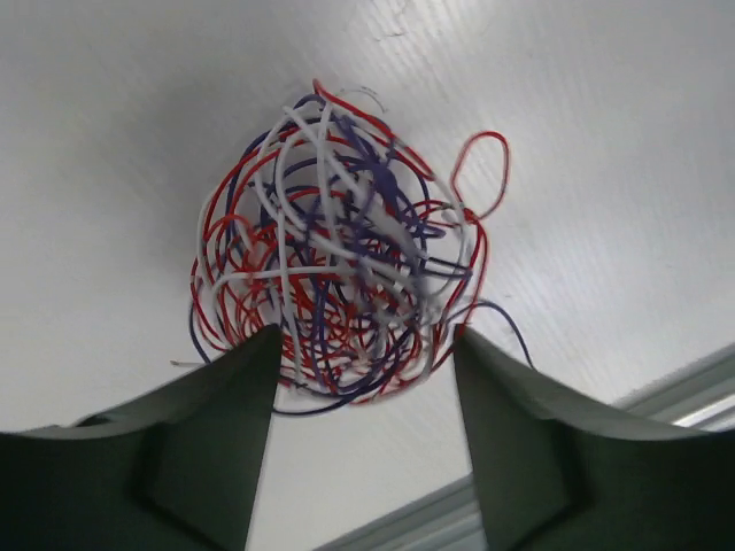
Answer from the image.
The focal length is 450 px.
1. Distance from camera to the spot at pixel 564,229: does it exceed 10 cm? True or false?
True
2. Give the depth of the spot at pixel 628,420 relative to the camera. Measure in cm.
7.1 cm
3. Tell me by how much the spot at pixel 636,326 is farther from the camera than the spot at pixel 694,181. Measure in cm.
3.7 cm
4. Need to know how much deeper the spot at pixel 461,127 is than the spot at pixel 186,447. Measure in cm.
9.1 cm
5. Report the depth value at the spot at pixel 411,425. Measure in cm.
24.3 cm
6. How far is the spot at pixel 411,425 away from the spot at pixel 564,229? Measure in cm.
12.8 cm
